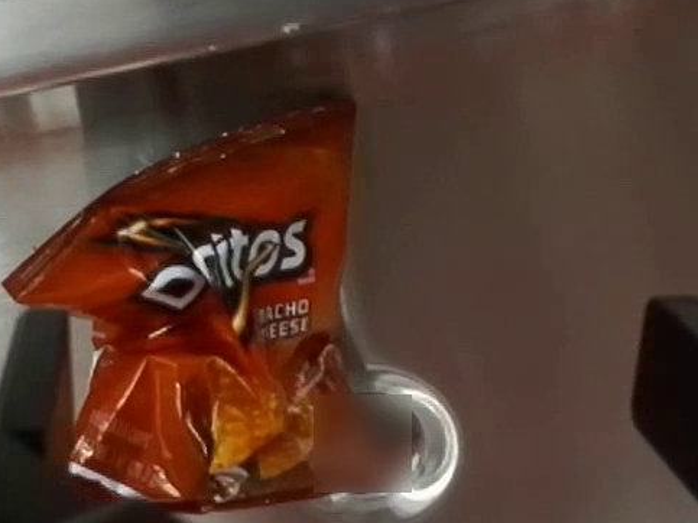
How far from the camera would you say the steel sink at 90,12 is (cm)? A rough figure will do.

I'd say 24 centimetres.

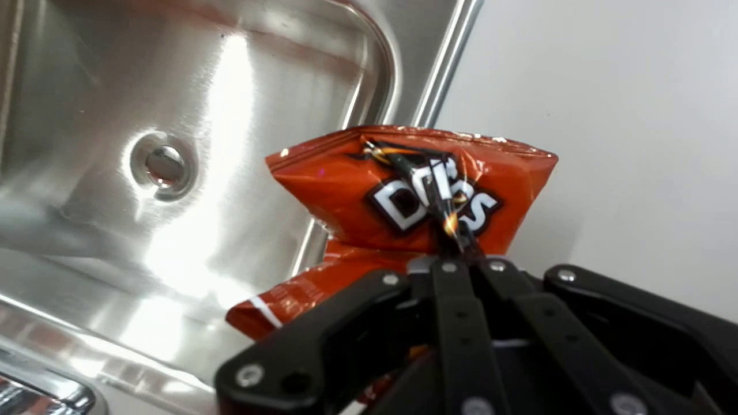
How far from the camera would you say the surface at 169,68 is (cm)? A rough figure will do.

I'd say 40 centimetres.

